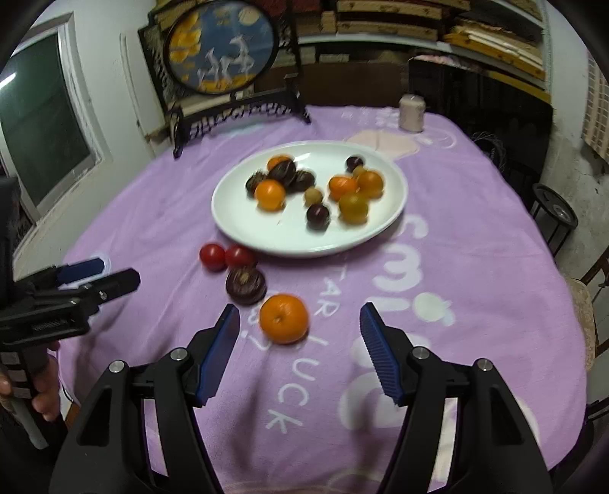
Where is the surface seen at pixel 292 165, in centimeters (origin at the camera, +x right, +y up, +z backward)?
(-1.2, 11.1, -30.1)

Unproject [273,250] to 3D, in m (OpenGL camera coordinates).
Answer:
(-0.026, -0.002, -0.217)

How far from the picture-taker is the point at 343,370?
0.167m

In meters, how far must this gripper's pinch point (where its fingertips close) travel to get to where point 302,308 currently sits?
0.050

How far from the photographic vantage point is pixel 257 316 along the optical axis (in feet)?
0.687

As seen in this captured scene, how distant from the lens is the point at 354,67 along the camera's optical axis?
92.6cm

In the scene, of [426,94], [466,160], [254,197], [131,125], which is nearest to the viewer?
[254,197]

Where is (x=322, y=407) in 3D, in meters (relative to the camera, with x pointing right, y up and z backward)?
(0.016, -0.120, -0.147)

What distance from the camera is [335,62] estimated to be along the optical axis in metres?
0.937

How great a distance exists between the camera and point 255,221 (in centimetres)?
29.1

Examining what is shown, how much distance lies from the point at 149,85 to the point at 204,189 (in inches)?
56.49

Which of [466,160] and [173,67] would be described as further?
[173,67]

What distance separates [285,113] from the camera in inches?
24.07

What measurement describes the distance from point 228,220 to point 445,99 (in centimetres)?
345.7

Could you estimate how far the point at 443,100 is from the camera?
230.5 cm

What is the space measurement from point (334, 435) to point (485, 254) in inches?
9.76

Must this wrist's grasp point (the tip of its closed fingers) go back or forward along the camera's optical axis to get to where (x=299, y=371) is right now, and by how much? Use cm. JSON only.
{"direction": "forward", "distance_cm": 4.1}

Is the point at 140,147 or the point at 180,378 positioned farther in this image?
the point at 140,147

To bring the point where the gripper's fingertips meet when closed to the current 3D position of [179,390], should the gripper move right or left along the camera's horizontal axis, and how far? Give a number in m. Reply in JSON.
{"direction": "left", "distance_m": 0.040}

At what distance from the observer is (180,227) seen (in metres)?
0.312

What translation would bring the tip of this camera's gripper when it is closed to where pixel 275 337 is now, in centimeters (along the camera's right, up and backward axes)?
(-2.1, -3.2, -4.2)

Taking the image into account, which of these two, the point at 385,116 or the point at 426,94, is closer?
the point at 385,116

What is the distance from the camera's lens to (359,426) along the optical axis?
0.131 meters

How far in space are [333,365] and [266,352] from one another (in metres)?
0.058

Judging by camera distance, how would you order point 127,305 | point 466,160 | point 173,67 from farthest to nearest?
1. point 173,67
2. point 466,160
3. point 127,305

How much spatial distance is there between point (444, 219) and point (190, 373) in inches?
12.05
